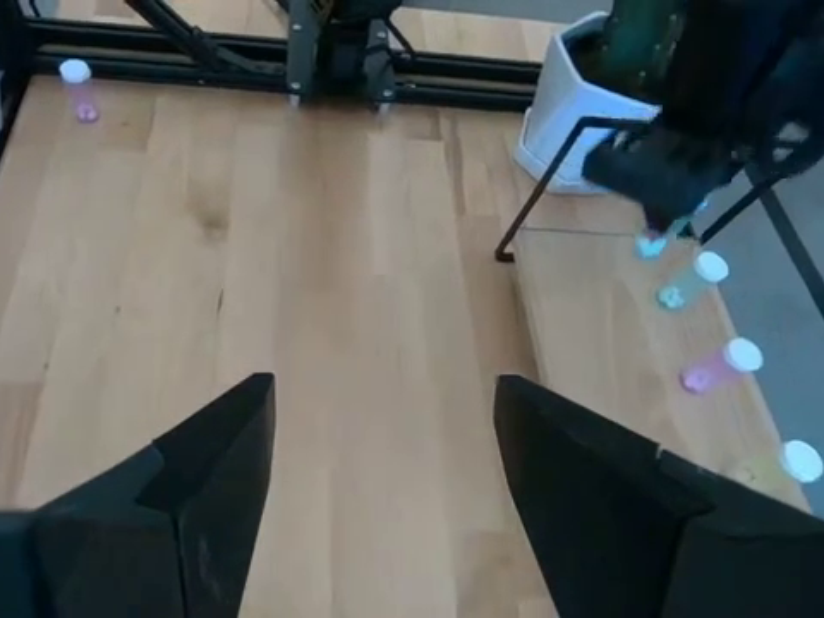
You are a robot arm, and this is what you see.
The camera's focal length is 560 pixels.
1. Left or right of the claw is the pink bottle seen at (735, 361)?
right
2. In 3D, how far are the fingertips from the white cap seen at (800, 460)?
43.2 centimeters
3. Tell me the distance from the camera to the pink bottle seen at (735, 361).
42.2 centimeters
